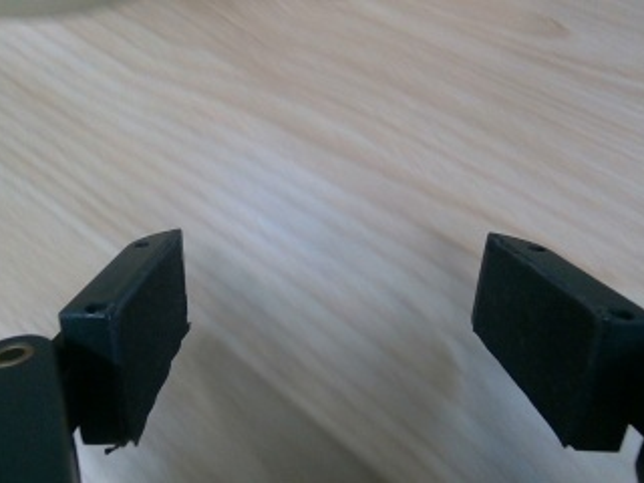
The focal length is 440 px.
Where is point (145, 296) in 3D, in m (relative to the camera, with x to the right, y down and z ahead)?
(-0.030, 0.009, 0.071)

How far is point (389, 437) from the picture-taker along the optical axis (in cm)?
10.5

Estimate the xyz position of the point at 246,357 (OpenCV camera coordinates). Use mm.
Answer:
(-19, 30, 111)

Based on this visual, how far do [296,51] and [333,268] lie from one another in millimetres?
88

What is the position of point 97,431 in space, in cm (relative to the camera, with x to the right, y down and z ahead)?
(-3.4, 2.9, 6.4)

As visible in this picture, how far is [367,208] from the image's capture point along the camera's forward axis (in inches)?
5.28

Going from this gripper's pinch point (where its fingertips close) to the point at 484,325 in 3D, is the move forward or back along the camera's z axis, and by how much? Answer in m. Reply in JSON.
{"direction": "back", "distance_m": 0.018}

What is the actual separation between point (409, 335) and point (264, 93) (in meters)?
0.09

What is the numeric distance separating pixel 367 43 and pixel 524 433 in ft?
0.45

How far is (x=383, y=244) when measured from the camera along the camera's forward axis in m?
0.13

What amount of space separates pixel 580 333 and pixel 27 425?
7.6 cm

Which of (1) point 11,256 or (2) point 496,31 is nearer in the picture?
(1) point 11,256

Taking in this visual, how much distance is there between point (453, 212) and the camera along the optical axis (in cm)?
13.6

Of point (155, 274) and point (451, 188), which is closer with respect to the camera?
point (155, 274)

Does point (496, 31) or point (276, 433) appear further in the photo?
point (496, 31)

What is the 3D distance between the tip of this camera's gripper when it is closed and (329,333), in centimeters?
1.6

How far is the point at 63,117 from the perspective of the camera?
0.14m

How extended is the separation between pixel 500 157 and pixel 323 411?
0.10m

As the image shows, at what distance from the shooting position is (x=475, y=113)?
15.5 centimetres

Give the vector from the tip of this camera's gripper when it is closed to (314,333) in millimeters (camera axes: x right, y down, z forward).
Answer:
(-2, 16, 3)

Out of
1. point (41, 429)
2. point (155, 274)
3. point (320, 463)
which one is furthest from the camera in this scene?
point (320, 463)

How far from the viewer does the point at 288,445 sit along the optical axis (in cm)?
10.2

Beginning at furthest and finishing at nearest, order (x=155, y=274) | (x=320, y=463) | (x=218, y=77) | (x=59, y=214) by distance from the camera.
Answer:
1. (x=218, y=77)
2. (x=59, y=214)
3. (x=320, y=463)
4. (x=155, y=274)

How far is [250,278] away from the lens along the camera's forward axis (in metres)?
0.12

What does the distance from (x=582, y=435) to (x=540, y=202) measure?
86 mm

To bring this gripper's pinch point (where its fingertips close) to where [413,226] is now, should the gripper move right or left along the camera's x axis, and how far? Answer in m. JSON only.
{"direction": "right", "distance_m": 0.027}

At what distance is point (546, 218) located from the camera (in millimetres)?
138
